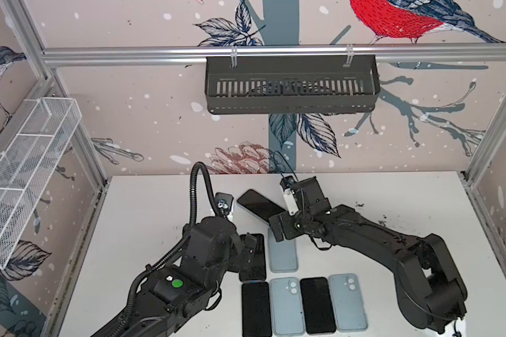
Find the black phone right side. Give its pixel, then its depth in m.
(315, 296), 0.969 m
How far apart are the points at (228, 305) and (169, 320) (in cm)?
43.4
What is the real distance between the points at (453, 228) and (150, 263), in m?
0.888
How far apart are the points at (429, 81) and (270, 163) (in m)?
0.515
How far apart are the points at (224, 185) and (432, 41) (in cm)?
71.4
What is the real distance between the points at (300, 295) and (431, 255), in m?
0.396
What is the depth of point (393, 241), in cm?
65.3
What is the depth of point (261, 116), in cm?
113.3
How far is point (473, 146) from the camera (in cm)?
121.9
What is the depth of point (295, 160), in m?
1.260
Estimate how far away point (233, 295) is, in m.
0.995
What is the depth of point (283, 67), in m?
0.967
